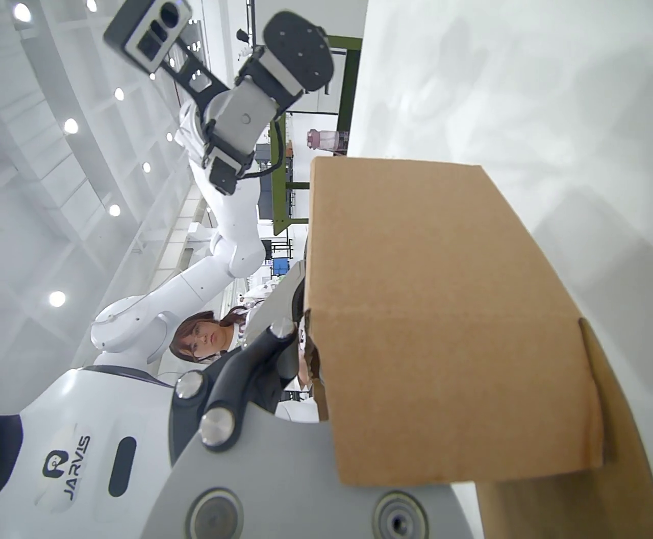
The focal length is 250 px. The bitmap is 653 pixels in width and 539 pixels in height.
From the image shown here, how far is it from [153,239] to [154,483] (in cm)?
634.6

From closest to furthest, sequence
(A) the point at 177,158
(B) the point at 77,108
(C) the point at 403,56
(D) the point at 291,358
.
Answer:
(D) the point at 291,358, (C) the point at 403,56, (B) the point at 77,108, (A) the point at 177,158

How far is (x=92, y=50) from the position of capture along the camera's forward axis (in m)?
3.795

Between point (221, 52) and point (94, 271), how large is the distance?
5.476 m

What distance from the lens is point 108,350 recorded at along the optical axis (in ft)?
1.414

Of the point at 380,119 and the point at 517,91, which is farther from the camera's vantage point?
the point at 380,119

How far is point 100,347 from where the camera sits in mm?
430

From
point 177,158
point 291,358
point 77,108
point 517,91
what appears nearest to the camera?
point 291,358

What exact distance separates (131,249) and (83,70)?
10.683 feet

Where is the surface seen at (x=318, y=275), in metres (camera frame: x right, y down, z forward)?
(-0.001, 0.006, 0.073)

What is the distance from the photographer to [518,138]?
0.527 ft

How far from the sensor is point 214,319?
3.360ft

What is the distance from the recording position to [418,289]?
7.1 cm

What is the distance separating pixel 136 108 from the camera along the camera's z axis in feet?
16.039

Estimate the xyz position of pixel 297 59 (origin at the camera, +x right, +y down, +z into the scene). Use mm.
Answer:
(-19, -150, 181)

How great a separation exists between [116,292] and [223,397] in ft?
19.071

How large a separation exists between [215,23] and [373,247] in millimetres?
7621

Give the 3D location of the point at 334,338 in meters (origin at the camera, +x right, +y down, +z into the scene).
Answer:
(0.003, 0.021, 0.062)

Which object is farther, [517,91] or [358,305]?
[517,91]

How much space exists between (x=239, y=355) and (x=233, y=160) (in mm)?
192

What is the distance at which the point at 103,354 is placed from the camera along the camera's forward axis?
0.427 metres

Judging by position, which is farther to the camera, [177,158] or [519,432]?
[177,158]

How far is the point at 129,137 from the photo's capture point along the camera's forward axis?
187.17 inches
